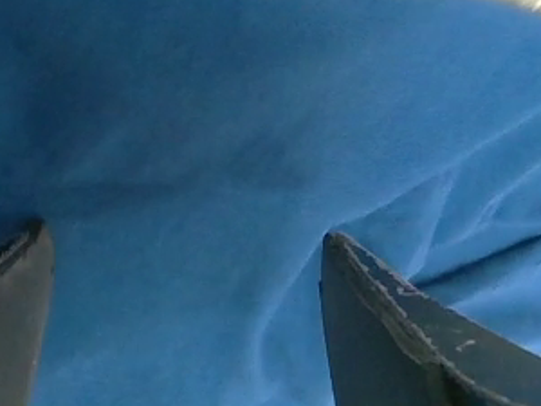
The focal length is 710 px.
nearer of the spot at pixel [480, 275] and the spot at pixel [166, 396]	The spot at pixel [166, 396]
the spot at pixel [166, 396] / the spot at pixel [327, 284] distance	0.073 meters
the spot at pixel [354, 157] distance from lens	0.180 meters
